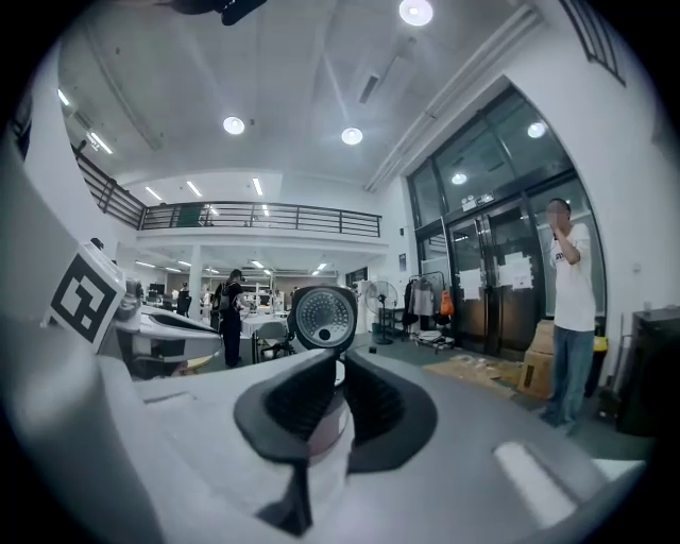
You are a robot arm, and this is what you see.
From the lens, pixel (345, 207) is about 15.4 feet away.
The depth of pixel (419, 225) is 12.6 feet.
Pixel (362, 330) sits 16.2 feet from the camera.
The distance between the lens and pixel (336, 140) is 11.2 feet.
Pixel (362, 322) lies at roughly 16.4 feet from the camera.
